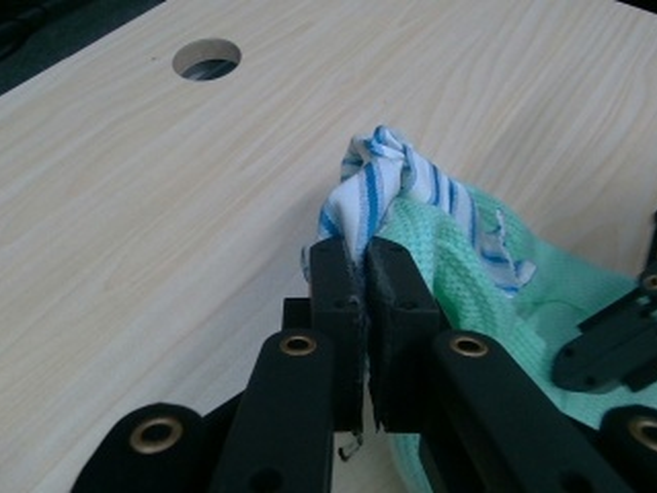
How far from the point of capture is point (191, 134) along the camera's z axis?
278mm

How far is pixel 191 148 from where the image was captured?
0.890ft

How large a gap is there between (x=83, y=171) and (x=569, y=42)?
34.2 cm

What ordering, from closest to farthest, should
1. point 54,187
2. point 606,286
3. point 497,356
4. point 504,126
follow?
point 497,356
point 606,286
point 54,187
point 504,126

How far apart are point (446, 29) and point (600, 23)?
4.53 inches

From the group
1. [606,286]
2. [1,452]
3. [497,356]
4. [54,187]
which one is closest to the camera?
[497,356]

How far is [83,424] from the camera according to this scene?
18.7 cm

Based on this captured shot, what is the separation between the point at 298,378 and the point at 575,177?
0.251 metres

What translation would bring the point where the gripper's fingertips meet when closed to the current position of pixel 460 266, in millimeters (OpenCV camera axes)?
(31, -2, 12)

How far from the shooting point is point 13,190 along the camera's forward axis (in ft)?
0.838

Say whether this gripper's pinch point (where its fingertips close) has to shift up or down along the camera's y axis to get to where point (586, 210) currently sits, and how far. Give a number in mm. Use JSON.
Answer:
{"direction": "up", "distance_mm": 27}

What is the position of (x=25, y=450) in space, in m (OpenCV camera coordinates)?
(-0.127, 0.086, 0.182)

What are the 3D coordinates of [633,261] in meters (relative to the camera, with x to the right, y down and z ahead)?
(0.155, 0.008, 0.230)

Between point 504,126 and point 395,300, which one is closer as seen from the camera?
point 395,300

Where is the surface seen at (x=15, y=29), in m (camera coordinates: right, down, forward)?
(-1.056, -0.731, 1.461)

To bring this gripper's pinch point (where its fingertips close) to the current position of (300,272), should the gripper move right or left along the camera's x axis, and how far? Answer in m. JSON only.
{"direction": "left", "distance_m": 0.021}

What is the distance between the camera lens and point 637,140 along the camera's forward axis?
0.274 meters

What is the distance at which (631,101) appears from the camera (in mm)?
291

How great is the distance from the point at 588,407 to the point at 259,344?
13.5 centimetres

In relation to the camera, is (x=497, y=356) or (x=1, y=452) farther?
(x=1, y=452)

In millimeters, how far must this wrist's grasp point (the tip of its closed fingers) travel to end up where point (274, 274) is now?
117

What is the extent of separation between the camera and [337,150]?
0.270 meters

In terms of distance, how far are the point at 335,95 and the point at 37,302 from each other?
212 millimetres

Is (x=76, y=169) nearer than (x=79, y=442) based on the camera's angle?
No

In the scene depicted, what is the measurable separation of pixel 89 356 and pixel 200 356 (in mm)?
52

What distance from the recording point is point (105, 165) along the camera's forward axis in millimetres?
265

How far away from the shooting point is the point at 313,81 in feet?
0.996
